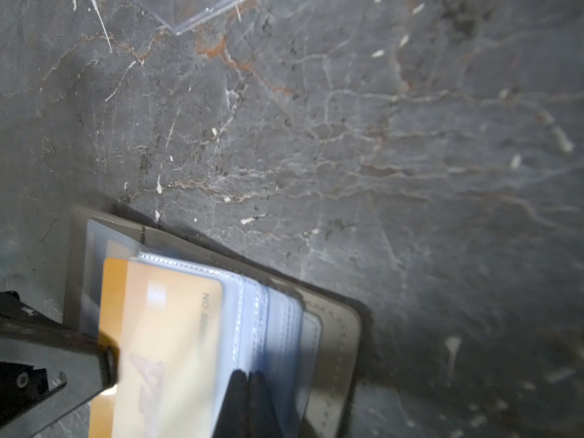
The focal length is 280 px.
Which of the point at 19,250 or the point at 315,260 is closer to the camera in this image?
the point at 315,260

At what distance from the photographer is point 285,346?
0.092 meters

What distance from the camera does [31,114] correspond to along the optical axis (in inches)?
7.80

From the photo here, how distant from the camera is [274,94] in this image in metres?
0.096

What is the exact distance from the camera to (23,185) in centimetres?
21.1

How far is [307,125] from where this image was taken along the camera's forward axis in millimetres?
91

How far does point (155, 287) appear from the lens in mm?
109

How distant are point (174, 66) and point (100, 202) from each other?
8.6 centimetres

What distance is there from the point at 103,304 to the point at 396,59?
0.459ft

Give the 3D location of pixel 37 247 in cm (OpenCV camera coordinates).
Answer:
(-20.3, 2.1, 20.0)

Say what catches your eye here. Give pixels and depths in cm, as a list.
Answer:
- gold card (158, 354): 10.7 cm

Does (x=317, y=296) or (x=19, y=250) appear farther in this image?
(x=19, y=250)

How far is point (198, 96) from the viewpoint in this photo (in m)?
0.112

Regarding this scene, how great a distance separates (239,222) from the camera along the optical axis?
4.10 inches

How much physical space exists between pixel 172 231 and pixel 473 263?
0.354 feet

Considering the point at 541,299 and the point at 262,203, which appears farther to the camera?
the point at 262,203

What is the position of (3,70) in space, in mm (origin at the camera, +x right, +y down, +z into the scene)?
(-267, -129, 228)

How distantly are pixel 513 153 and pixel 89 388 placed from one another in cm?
15.9
